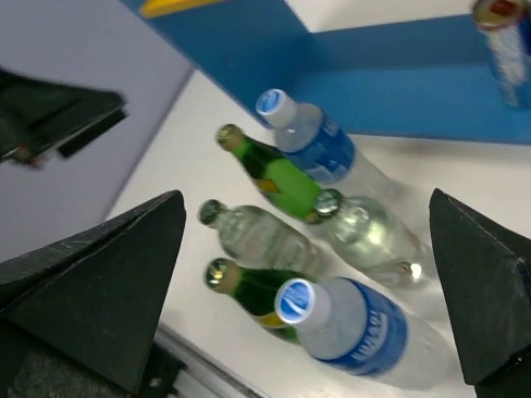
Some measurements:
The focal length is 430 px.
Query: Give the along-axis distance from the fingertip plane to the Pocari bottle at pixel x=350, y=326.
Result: Approx. 0.9 centimeters.
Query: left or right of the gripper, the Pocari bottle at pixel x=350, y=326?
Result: That's right.
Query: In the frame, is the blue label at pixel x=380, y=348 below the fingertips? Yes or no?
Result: Yes.
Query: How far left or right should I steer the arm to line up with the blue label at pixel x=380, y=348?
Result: Looks like 4.8 centimeters right.
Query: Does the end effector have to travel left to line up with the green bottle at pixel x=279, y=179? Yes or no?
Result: yes
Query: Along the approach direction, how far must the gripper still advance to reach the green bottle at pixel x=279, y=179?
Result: About 20.1 centimeters, forward only.
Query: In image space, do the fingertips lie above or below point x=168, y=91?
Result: The fingertips appear below point x=168, y=91 in the frame.
